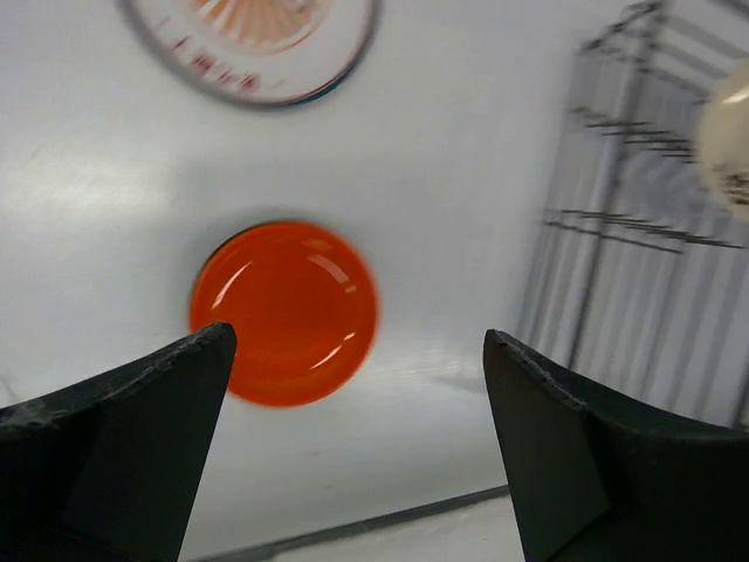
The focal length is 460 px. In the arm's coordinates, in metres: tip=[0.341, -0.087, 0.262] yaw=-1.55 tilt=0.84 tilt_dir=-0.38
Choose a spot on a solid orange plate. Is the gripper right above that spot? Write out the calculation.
Solid orange plate: pixel (293, 287)
Going straight down, the gripper lands at: (248, 266)
Gap right in the picture ~ 0.036 m
Gap up in the picture ~ -0.018 m
Picture right, in the arm's axes = (cos(yaw), sin(yaw)) = (cos(-1.55), sin(-1.55)) = (0.021, -1.000)
Picture up, in the arm's axes = (-sin(yaw), cos(yaw)) = (1.000, 0.021)
Move = gap right * picture right + gap up * picture up = 0.036 * (0.021, -1.000) + (-0.018) * (1.000, 0.021) = (-0.017, -0.036) m
Goal = tip + move = (0.341, -0.087) + (-0.017, -0.036) = (0.324, -0.123) m
Length of the move = sqrt((-0.017)**2 + (-0.036)**2) = 0.040 m
Lined up (within 0.02 m)? 0.040 >= 0.02, so no
